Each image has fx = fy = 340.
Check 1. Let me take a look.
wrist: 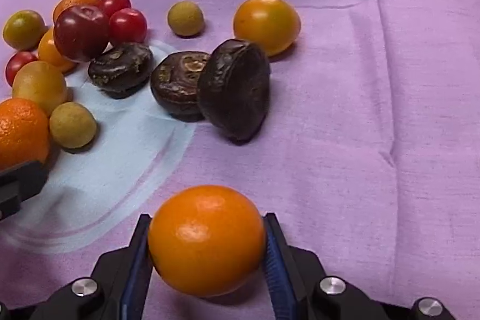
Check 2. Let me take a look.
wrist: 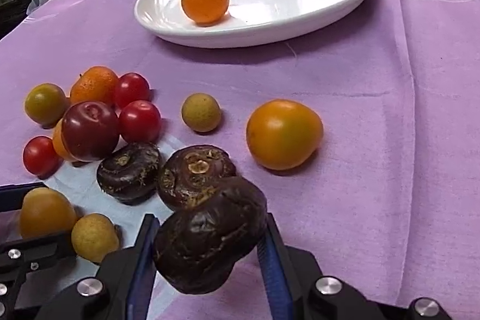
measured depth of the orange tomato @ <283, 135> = 16.4 centimetres
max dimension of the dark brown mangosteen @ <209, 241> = 4.4 centimetres
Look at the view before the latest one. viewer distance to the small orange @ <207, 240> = 9.4 centimetres
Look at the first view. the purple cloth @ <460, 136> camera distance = 13.2 centimetres
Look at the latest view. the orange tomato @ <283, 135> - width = 3.9 centimetres
